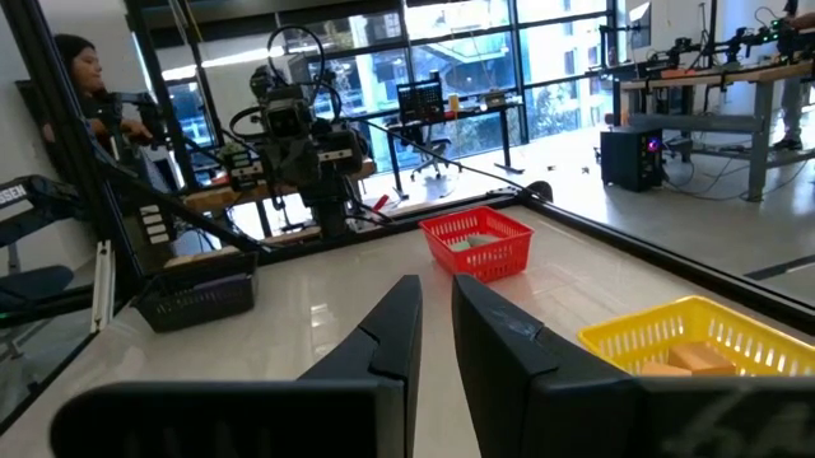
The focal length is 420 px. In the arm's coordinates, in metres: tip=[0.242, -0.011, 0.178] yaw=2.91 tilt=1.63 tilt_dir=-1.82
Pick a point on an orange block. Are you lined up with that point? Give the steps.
Orange block: at (694, 356)
Spot straight below the gripper: below the image
Gap right in the image ≈ 0.175 m
Gap up in the image ≈ 0.153 m
Image right, in the arm's axes = (cos(yaw), sin(yaw)) = (cos(2.91), sin(2.91)) = (-0.973, 0.230)
Image up, in the arm's axes = (-sin(yaw), cos(yaw)) = (-0.230, -0.973)
Move = gap right * image right + gap up * image up = 0.175 * (-0.973, 0.230) + 0.153 * (-0.230, -0.973) = (-0.205, -0.109) m
Goal = tip + move = (0.242, -0.011) + (-0.205, -0.109) = (0.037, -0.120) m
Length of the move = sqrt((-0.205)^2 + (-0.109)^2) = 0.232 m
Lined up (within 0.02 m)? 0.232 >= 0.02, so no
